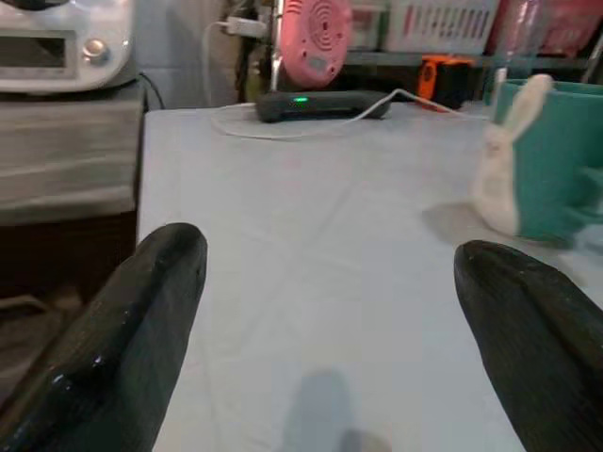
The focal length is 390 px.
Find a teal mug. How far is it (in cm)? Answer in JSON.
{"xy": [539, 183], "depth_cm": 22.4}
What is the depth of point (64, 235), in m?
0.31
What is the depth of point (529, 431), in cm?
7.1
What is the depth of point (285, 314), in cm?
18.5
